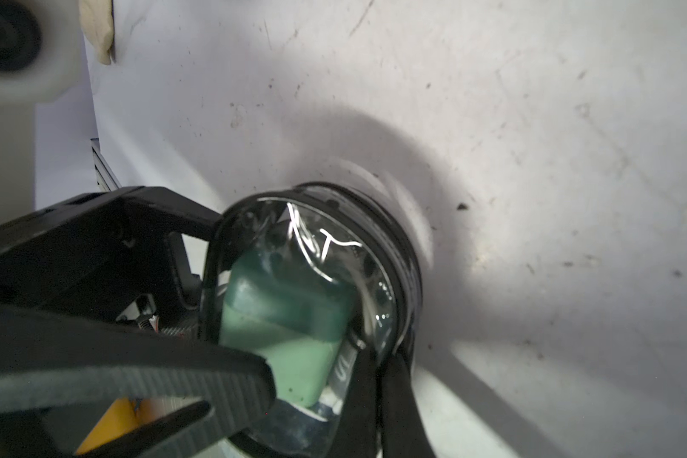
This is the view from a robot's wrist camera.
gap between jaw tips and the mint green adapter seen at 281,319? Answer in a sentence.
The mint green adapter seen at 281,319 lies roughly 35 mm from the fingertips.

